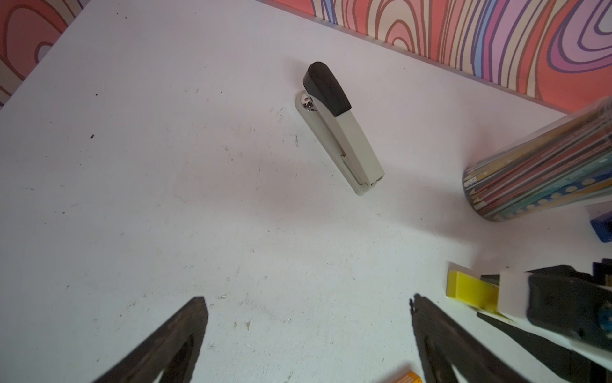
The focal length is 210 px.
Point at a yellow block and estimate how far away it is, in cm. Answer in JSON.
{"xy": [477, 293], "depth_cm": 23.9}
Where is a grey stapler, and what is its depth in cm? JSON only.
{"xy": [321, 102], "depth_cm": 24.1}
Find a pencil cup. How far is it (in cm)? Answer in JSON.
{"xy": [551, 170], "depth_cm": 20.9}
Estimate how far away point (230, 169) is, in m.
0.244
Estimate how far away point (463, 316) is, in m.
0.242
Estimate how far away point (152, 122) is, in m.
0.245
